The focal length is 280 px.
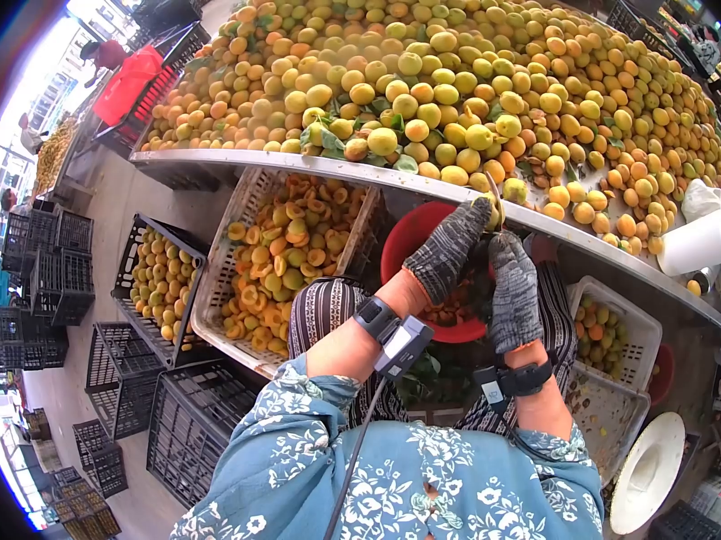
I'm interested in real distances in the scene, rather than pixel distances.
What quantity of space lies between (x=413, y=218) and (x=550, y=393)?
41.5 centimetres

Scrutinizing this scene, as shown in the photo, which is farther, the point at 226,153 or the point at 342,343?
the point at 226,153

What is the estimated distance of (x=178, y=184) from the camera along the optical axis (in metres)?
0.969

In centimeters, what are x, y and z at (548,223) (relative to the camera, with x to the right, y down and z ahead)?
(27.2, -7.3, 33.5)

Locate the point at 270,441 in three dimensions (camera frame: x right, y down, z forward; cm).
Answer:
(-8.7, 15.6, 21.2)

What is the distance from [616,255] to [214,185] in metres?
1.202

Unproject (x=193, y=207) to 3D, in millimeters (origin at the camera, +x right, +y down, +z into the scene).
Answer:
(-685, -263, 962)

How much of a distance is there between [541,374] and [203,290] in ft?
2.360

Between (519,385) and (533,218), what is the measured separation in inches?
9.30

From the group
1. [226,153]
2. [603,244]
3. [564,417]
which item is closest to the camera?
[564,417]

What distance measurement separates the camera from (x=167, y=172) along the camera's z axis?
83.6 cm

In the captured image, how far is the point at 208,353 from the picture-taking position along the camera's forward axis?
88.5 cm

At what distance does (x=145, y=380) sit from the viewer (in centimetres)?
79.8

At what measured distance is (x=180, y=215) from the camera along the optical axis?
38.53 inches

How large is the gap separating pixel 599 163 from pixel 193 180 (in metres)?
1.250

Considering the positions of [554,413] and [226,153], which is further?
[226,153]

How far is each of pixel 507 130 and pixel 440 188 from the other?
16.6 cm

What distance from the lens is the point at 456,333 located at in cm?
58.9

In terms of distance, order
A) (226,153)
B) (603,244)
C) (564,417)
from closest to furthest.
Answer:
1. (564,417)
2. (603,244)
3. (226,153)

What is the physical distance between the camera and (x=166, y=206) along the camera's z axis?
1007mm

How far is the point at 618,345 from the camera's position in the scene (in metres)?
0.505

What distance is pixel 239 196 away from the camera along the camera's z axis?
65.5cm
